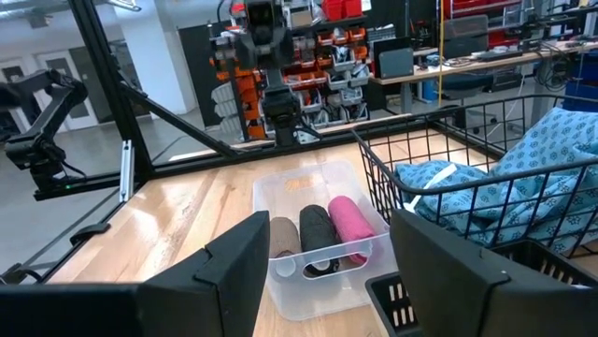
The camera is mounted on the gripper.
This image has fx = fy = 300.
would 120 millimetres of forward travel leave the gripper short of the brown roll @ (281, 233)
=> yes
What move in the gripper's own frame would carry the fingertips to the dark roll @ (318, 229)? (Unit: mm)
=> right: 10 millimetres, down: 136 millimetres, forward: 214 millimetres
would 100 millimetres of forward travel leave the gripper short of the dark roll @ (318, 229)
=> yes
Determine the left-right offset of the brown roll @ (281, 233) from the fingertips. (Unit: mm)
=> left: 32 millimetres
